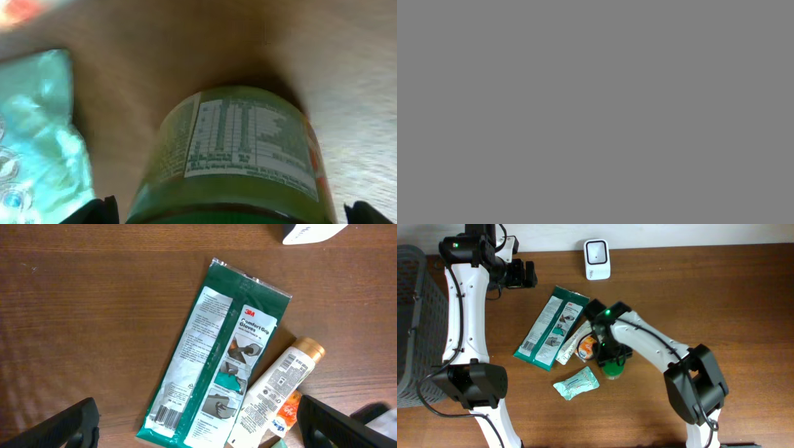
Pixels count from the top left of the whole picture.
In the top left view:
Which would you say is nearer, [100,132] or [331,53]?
[331,53]

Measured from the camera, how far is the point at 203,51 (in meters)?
0.124

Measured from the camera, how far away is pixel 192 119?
107 millimetres

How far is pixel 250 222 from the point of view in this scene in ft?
0.236

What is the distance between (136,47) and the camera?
0.414 ft

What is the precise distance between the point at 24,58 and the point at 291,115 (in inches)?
4.04

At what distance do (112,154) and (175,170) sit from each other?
3.06 inches

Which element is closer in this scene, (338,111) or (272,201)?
(272,201)

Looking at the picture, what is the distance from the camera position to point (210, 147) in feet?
0.298

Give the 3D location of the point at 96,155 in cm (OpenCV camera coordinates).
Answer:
(-4.7, 2.0, 16.0)

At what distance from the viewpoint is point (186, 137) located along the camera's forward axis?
9.9 centimetres

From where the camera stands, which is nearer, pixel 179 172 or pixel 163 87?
pixel 179 172

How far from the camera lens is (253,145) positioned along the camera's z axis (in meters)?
0.091

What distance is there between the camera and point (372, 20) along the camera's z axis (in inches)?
4.27

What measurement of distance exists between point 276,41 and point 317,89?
0.026 m

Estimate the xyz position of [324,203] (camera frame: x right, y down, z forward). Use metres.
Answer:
(0.034, 0.024, 0.088)

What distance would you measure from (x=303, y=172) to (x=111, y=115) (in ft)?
0.287
